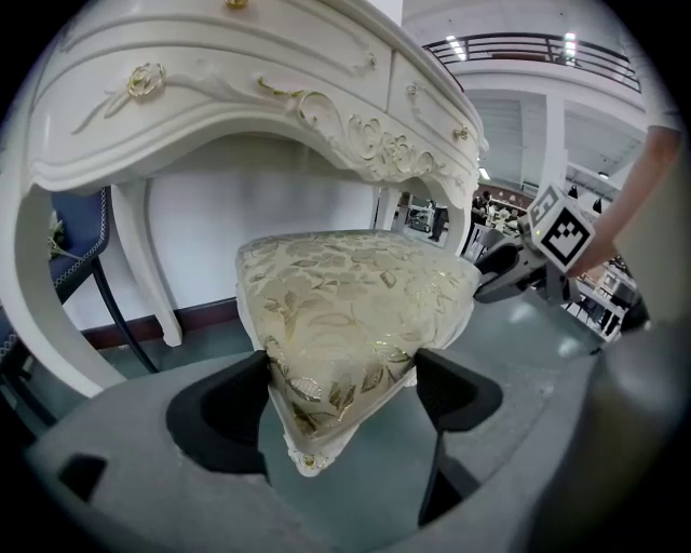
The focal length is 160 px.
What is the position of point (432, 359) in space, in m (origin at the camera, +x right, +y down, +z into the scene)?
(0.049, 0.048, 0.079)

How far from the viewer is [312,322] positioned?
97 mm

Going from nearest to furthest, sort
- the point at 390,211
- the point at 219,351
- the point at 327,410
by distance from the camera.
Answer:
1. the point at 327,410
2. the point at 219,351
3. the point at 390,211

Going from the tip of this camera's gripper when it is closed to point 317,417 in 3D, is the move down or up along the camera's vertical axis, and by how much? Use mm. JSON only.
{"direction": "down", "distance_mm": 24}

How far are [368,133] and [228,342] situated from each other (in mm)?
655

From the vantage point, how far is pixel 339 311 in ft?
0.342

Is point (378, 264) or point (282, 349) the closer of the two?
point (282, 349)

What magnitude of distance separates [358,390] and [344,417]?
0.019 metres

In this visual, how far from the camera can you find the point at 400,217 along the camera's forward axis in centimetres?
397.0

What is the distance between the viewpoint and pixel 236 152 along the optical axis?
0.348 metres

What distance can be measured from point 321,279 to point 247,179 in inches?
19.27

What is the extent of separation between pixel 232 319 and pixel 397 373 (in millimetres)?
654

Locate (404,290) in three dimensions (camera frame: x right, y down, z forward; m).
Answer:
(0.047, 0.013, 0.124)

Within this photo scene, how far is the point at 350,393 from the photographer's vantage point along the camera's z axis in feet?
0.246

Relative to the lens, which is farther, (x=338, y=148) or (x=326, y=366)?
(x=338, y=148)

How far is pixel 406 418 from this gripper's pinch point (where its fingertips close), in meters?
0.483

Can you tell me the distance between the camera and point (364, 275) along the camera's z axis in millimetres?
130

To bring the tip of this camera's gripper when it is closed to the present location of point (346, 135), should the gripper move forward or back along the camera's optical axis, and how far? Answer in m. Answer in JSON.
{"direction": "forward", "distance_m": 0.032}

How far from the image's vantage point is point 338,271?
132 millimetres

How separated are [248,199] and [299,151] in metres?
0.224

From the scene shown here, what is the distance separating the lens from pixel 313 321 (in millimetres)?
98

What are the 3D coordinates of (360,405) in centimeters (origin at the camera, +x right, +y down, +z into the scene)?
(0.9, 7.7, 7.8)

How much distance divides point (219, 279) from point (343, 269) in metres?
0.556

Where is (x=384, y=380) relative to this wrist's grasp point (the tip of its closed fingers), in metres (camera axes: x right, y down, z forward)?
(0.016, 0.011, -0.025)

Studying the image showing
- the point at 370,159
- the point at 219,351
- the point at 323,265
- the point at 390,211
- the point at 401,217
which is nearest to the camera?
the point at 323,265

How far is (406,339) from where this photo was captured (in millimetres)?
97
